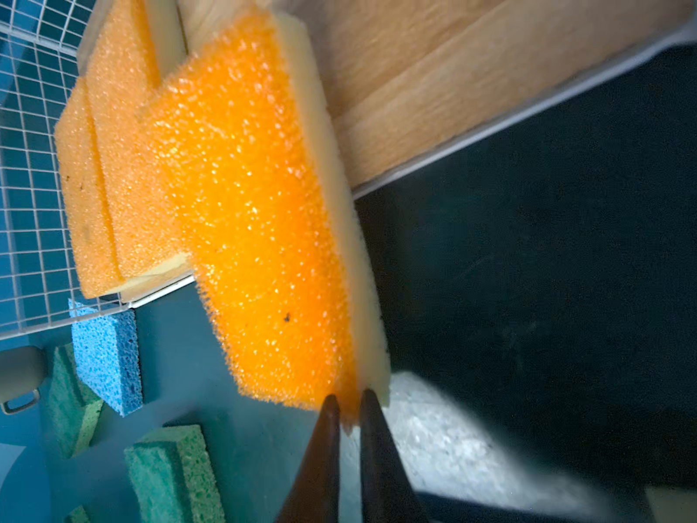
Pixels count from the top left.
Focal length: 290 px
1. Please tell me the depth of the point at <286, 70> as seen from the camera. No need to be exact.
The distance between the camera and the point at <286, 70> comes out to 8 cm.
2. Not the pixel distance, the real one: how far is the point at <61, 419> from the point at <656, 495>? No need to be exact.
The distance of the point at <61, 419> from the point at <656, 495> is about 47 cm.
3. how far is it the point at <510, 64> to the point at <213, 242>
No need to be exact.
A string stretched from the point at <510, 64> to the point at <213, 242> would measure 10 cm.
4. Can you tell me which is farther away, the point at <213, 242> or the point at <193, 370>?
Between the point at <193, 370> and the point at <213, 242>, the one that lies farther from the camera is the point at <193, 370>.
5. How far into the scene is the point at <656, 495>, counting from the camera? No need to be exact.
The distance between the lens and the point at <656, 495> is 7 cm.
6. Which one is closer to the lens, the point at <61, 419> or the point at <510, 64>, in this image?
Of the two, the point at <61, 419> and the point at <510, 64>, the one nearest the camera is the point at <510, 64>.
